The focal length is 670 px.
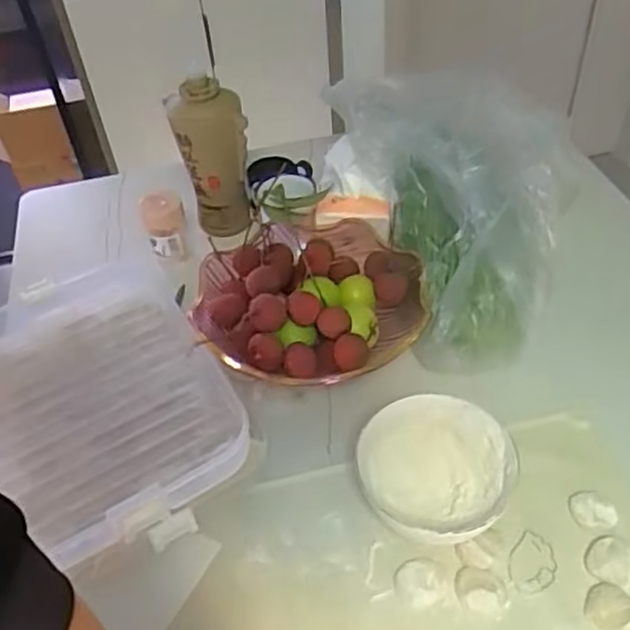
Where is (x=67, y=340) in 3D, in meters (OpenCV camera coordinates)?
(-0.253, 0.026, 0.691)

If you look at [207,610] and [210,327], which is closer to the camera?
[207,610]

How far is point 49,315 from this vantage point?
2.315ft

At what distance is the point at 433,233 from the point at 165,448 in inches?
14.43

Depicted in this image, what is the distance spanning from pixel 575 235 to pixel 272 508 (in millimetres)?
377

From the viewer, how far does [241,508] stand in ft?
1.953

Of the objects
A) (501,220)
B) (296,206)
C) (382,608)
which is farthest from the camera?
(296,206)

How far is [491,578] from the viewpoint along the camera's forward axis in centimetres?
53.7

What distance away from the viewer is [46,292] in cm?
71.2

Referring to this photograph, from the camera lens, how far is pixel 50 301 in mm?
709

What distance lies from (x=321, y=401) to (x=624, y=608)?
1.039ft

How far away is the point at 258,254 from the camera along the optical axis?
0.717 meters

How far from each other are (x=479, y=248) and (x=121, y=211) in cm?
50.4

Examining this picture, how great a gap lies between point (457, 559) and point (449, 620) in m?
0.046

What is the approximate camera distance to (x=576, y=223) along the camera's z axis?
636mm

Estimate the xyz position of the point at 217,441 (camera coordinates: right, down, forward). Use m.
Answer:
(-0.086, 0.111, 0.592)

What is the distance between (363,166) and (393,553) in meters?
0.432

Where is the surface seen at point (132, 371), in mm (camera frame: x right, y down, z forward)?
(-177, 55, 656)

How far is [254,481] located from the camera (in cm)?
60.7

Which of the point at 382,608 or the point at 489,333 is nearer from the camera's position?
the point at 382,608

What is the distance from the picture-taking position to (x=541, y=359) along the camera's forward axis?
65.4cm

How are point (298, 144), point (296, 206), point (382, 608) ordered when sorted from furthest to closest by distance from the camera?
point (298, 144), point (296, 206), point (382, 608)

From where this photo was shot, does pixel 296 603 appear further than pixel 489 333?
No
